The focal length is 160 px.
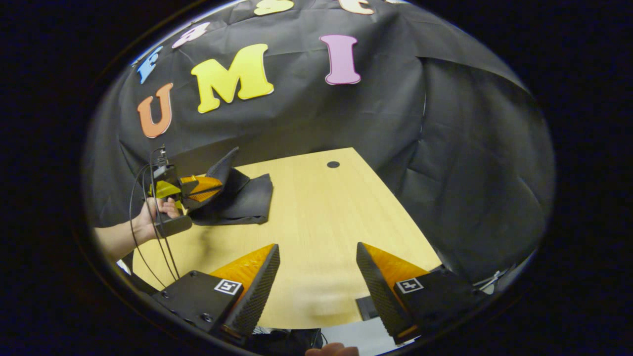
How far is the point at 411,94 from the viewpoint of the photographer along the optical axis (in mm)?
564

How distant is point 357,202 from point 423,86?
750 millimetres

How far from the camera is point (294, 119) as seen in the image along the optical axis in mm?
628

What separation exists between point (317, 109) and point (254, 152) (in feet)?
1.212

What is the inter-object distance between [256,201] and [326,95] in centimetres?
53.9

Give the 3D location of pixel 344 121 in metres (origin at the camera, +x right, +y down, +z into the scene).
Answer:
(0.123, -0.310, 0.661)

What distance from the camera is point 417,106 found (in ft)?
1.970

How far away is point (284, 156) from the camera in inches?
29.62

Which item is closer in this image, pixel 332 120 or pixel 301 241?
pixel 301 241

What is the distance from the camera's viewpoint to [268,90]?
52.2 cm

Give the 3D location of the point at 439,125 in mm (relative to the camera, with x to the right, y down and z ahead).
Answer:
(595, -312, 559)

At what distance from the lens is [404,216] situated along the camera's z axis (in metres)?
0.380

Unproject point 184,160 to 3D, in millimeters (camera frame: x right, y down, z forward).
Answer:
(-736, -133, 644)

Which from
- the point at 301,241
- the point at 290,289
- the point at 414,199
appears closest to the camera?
the point at 290,289

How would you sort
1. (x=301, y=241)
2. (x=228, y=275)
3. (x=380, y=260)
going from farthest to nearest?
(x=301, y=241), (x=380, y=260), (x=228, y=275)

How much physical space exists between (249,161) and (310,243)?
1.881 ft

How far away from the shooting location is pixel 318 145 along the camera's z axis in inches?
28.98

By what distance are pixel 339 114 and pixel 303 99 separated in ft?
0.567

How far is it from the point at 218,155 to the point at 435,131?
1096 mm

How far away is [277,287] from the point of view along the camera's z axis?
266mm

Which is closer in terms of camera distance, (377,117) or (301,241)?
(301,241)

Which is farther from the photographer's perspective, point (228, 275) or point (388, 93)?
point (388, 93)

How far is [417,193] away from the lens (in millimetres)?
842
